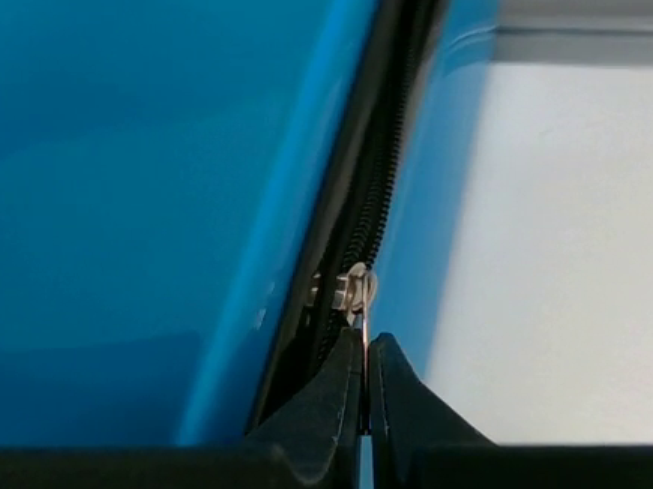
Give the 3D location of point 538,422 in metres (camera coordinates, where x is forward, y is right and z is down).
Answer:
(0.222, 0.083, 0.069)

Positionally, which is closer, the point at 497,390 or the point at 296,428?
the point at 296,428

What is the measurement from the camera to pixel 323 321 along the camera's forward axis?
13.7cm

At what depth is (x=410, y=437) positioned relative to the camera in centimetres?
8.1

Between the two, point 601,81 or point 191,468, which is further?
point 601,81

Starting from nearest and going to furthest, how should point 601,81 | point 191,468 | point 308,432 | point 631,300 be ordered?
point 191,468 → point 308,432 → point 631,300 → point 601,81

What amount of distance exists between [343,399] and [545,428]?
15.5cm

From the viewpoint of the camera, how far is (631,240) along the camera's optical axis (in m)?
0.246

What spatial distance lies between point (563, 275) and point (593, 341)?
0.032 metres

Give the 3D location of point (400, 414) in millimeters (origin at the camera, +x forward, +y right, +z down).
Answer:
(90, 11, 26)

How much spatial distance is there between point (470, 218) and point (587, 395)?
0.321 ft

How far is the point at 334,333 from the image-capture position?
5.42 inches

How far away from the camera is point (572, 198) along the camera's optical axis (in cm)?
26.5

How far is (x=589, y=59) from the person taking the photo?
0.313 meters

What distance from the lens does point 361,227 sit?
144mm

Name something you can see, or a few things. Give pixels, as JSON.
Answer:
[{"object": "black zipper band", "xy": [388, 117]}]

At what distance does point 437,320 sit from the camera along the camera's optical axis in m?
0.258

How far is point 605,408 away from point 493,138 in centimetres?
14.5
